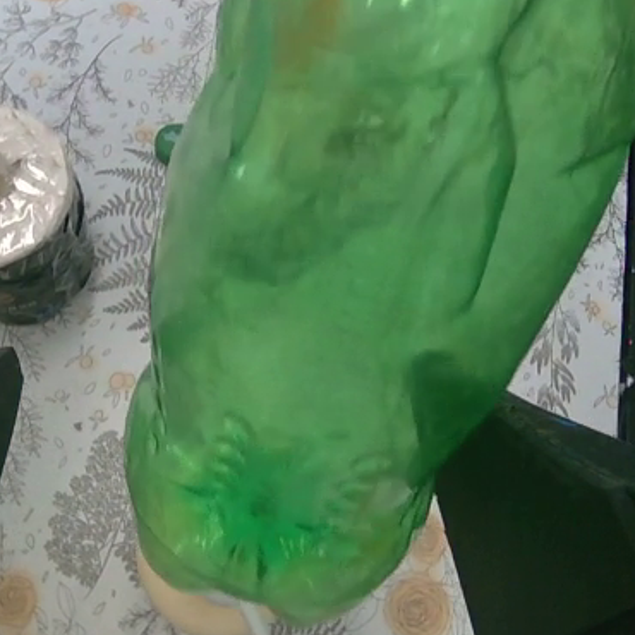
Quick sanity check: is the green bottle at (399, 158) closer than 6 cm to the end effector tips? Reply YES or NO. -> NO
